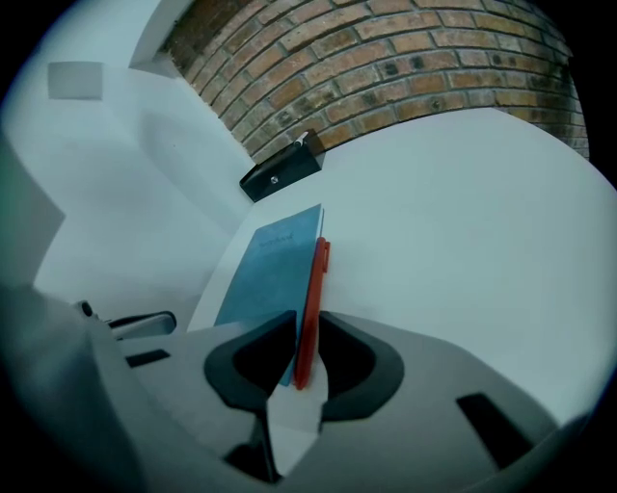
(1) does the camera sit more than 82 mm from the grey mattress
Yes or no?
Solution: Not in this picture
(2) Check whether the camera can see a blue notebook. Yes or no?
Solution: Yes
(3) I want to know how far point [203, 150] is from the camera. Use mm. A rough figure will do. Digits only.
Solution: 336
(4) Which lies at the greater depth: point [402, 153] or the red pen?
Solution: point [402, 153]
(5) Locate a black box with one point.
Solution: [281, 173]
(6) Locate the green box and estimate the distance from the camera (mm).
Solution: Not found
